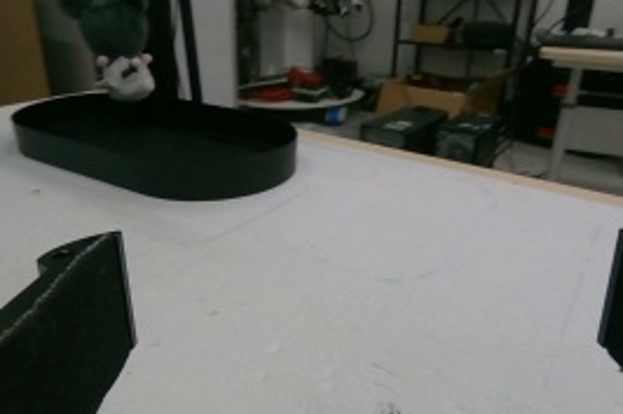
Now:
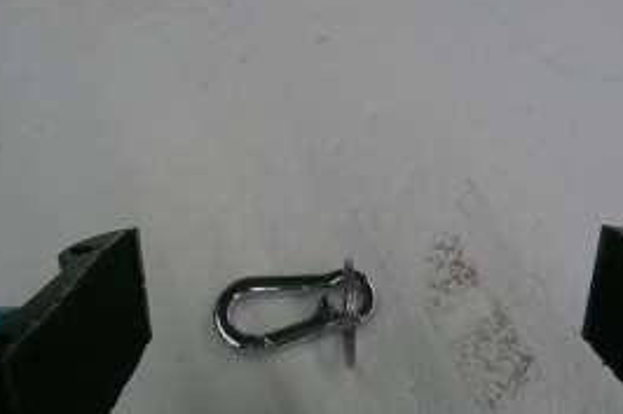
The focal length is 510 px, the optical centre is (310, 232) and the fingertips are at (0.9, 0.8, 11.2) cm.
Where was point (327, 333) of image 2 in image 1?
out of view
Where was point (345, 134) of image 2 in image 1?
[266, 367]
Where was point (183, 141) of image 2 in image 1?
out of view
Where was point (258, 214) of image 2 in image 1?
out of view
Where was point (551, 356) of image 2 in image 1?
out of view
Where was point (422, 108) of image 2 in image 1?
[314, 332]
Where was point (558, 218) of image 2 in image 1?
[449, 364]
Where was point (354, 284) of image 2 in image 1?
out of view
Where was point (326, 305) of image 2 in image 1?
out of view
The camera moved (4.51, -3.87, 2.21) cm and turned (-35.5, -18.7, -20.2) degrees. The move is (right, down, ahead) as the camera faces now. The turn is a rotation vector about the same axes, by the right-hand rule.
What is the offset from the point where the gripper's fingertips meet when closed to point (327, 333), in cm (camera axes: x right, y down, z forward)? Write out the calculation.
Same point in image 1: out of view, so can't triangulate
Depth by eye ~ 15.4 cm
Right of the camera = (x - centre x) * depth / focal length = (327 - 310) * 15.4 / 510 = 0.5 cm
Down from the camera = (y - centre y) * depth / focal length = (333 - 232) * 15.4 / 510 = 3.0 cm
Offset = (right, down, depth) - fingertips = (0.5, 3.0, 15.4) - (0.9, 0.8, 11.2) = (-0.4, 2.2, 4.2) cm
If I closed now, would that point be between the fingertips? no
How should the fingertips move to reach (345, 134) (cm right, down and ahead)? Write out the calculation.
Same point in image 1: (266, 367)
Lens distortion: small
Corrected for the turn = (266, 367) rotated by (35.5, 18.7, 20.2) degrees = (451, 50)
Parallax in x = 451 - 345 = 106 px
Pixels from centre = 451 - 310 = 141 px
Depth = (focal length * move right - pixels from centre * move ahead) / parallax = (510 * 4.51 - 141 * 2.21) / 106 = (2300.1 - 311.61) / 106 = 1988.49 / 106 = 18.8 cm
Right of the camera = (x - centre x) * depth / focal length = (345 - 310) * 18.8 / 510 = 1.3 cm
Down from the camera = (y - centre y) * depth / focal length = (134 - 232) * 18.8 / 510 = -3.6 cm
Offset = (right, down, depth) - fingertips = (1.3, -3.6, 18.8) - (0.9, 0.8, 11.2) = (0.4, -4.4, 7.6) cm
If I closed now, would that point be between the fingertips? no
